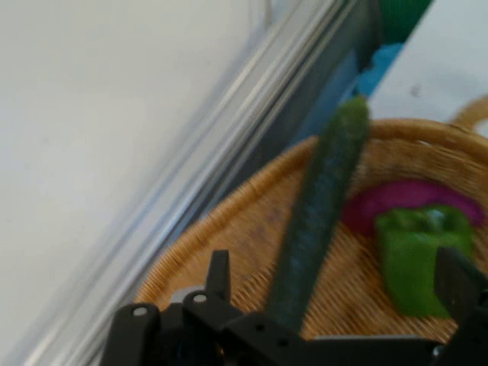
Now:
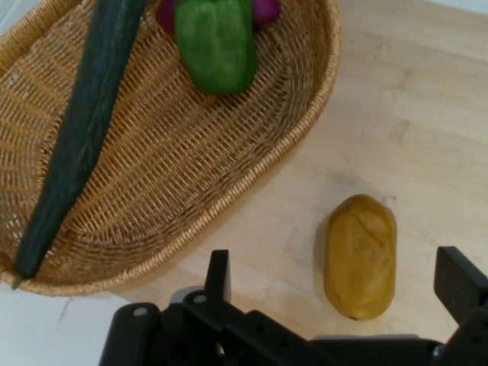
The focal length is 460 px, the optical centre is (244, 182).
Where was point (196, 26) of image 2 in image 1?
[409, 257]
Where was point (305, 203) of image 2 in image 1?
out of view
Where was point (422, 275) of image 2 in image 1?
out of view
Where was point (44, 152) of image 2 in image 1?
hidden
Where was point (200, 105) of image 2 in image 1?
[386, 313]
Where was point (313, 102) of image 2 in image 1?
out of view
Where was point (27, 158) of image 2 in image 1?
hidden
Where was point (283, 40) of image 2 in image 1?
[485, 248]
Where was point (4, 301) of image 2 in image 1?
out of view
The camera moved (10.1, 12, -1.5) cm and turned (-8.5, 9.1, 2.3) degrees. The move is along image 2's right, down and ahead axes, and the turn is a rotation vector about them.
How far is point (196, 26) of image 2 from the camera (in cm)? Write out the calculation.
Same point in image 1: (409, 257)
Lens distortion: small
Without the rotation = (409, 257) rotated by (8.5, -9.1, -2.3) degrees = (330, 181)
Shift in y = 181 - 26 = 155 px
Pixels from centre = 181 - 182 = -1 px
Depth = (focal length * move down - pixels from centre * move ahead) / shift = (460 * 12 - (-1) * (-1.5)) / 155 = (5520 - 1.5) / 155 = 5518.5 / 155 = 35.6 cm
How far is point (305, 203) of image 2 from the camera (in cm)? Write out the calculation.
Same point in image 1: out of view, so can't triangulate
Estimated depth ≈ 39.6 cm
